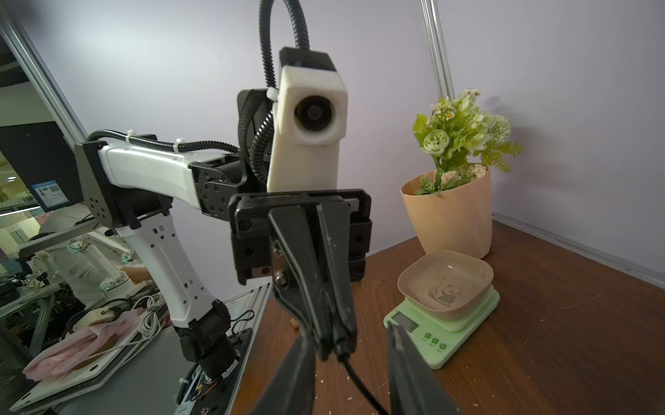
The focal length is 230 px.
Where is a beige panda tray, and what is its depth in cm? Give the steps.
Position in the image: (446, 281)
Endpoints: (417, 260), (478, 302)
Size in the image = sqrt((478 - 417)^2 + (302 - 260)^2) = 74 px
True size ≈ 13.7 cm
Distance from the camera = focal length * true size / size in the image = 230 * 13.7 / 74 = 42.6 cm
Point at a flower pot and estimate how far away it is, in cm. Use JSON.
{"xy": [451, 217], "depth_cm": 47.9}
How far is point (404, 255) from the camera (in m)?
0.65
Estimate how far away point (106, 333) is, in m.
0.66
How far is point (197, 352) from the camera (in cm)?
45.2
